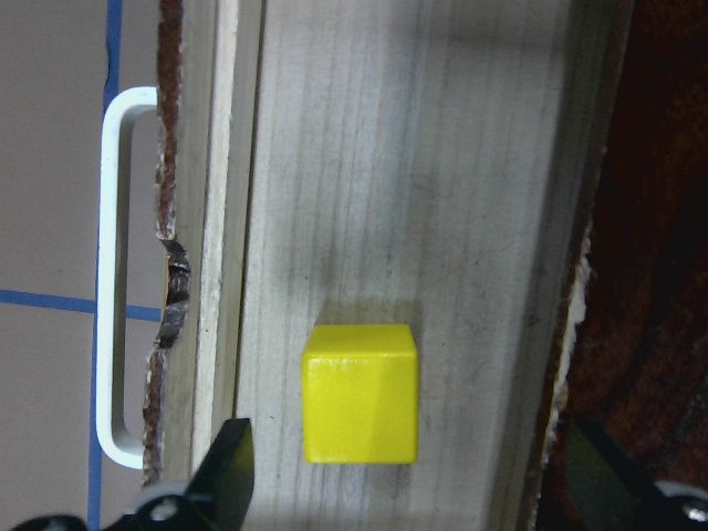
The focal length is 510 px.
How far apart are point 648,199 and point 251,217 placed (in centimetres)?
14.6

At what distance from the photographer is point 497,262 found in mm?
209

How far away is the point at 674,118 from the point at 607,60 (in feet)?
0.114

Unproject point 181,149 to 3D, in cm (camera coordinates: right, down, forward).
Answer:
(-6.0, -4.0, 17.5)

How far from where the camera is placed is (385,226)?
0.691 ft

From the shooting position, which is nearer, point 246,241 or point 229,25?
point 229,25

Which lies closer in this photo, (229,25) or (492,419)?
(229,25)

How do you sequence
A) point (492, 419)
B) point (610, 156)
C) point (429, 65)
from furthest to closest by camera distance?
point (492, 419) > point (429, 65) > point (610, 156)

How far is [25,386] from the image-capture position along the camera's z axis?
40.3cm

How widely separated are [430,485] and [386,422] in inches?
2.67

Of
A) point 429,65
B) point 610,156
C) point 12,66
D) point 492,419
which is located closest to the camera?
point 610,156

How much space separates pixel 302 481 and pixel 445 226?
131 mm

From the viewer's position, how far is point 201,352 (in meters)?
0.199

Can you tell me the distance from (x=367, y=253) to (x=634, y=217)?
98mm

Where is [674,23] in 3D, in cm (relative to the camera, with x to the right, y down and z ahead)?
(10.2, -7.8, 16.4)

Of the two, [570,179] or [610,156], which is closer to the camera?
[610,156]

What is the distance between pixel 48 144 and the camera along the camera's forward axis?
15.09 inches

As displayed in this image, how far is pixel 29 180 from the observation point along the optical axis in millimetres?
386

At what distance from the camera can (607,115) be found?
17.7 cm

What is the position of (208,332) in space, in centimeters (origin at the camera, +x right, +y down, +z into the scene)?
(-5.8, 2.5, 19.9)

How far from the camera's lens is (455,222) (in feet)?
0.684

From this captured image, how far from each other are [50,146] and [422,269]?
32.2 centimetres

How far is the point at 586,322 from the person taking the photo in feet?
0.602
